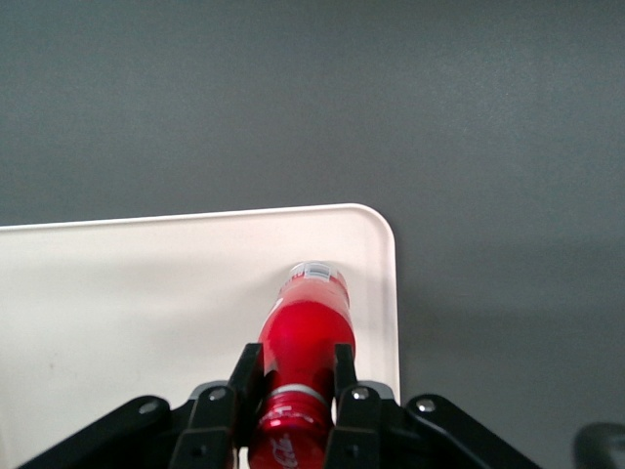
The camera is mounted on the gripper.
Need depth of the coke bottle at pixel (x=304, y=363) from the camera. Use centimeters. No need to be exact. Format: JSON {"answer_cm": 16}
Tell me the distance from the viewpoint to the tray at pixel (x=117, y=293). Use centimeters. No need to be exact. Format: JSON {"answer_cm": 32}
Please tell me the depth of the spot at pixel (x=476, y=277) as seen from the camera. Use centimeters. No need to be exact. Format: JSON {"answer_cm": 32}
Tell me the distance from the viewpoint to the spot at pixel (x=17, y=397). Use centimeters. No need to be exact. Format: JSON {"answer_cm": 34}
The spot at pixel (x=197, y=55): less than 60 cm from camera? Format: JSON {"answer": true}
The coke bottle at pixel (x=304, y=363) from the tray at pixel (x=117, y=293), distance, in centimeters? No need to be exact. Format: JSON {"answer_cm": 24}
